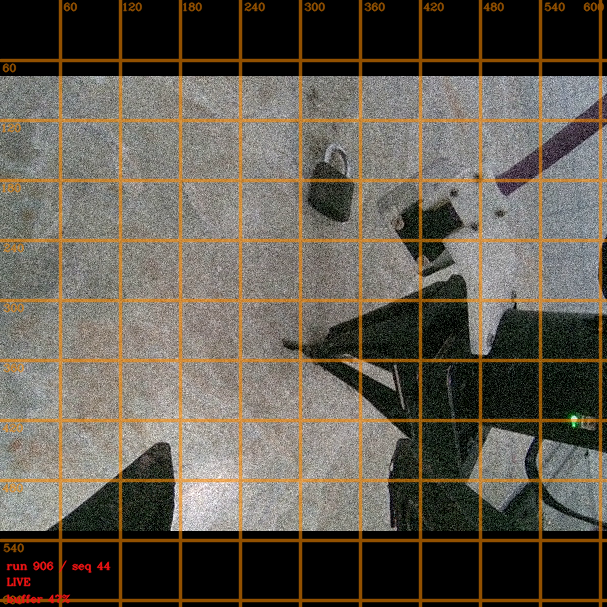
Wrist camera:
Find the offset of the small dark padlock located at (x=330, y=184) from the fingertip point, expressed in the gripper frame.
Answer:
Go 1.3 in right, 1.3 in up and 8.1 in forward.
